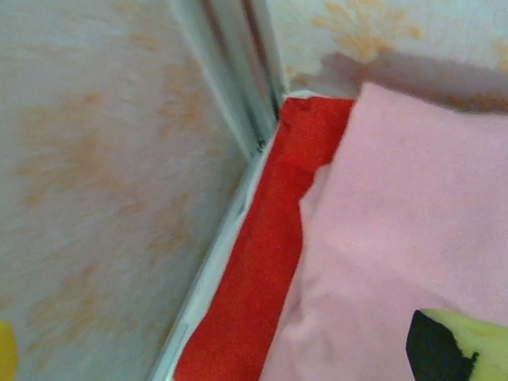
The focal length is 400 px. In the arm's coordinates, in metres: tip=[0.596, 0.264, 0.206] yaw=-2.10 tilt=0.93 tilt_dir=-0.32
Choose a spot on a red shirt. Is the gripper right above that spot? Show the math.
Red shirt: at (265, 274)
Going straight down, the gripper lands at: (273, 352)
Gap right in the image ≈ -0.003 m
Gap up in the image ≈ 0.041 m
Image right, in the arm's axes = (cos(yaw), sin(yaw)) = (cos(-2.10), sin(-2.10)) = (-0.505, -0.863)
Image up, in the arm's axes = (-sin(yaw), cos(yaw)) = (0.863, -0.505)
Move = gap right × image right + gap up × image up = -0.003 × (-0.505, -0.863) + 0.041 × (0.863, -0.505) = (0.037, -0.018) m
Target = tip + move = (0.596, 0.264) + (0.037, -0.018) = (0.633, 0.246) m
Distance to move = √(0.037² + (-0.018)²) = 0.041 m
Lined up (within 0.02 m)? 0.041 ≥ 0.02, so no
